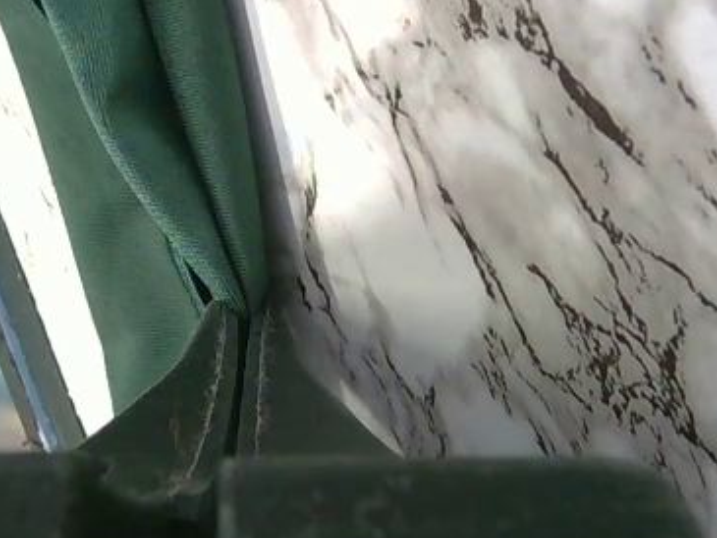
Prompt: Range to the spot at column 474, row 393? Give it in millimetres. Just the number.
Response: 118

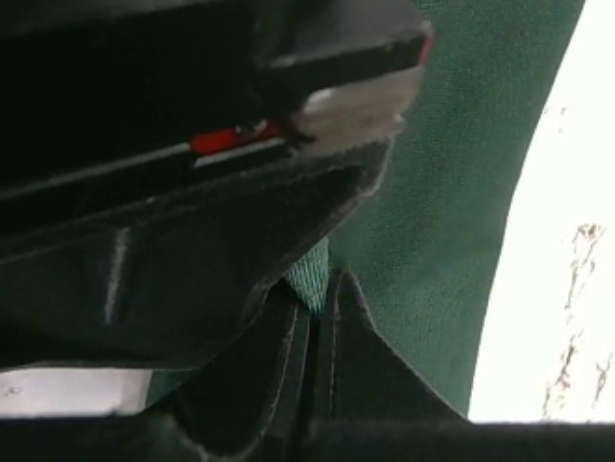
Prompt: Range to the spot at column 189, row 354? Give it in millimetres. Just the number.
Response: 115

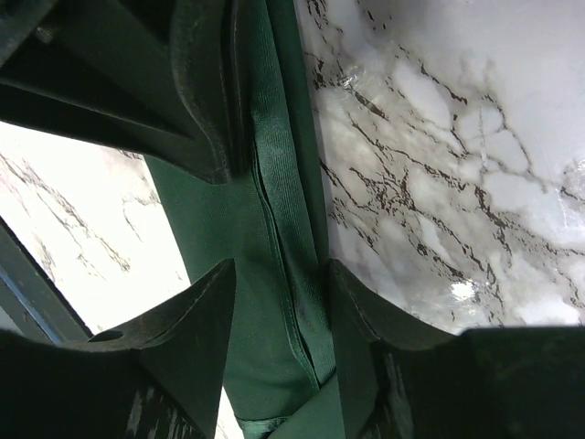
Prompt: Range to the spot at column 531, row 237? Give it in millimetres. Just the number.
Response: 111

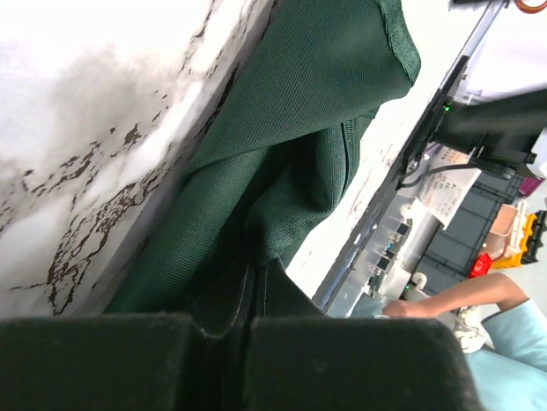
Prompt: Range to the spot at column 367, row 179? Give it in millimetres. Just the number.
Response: 324

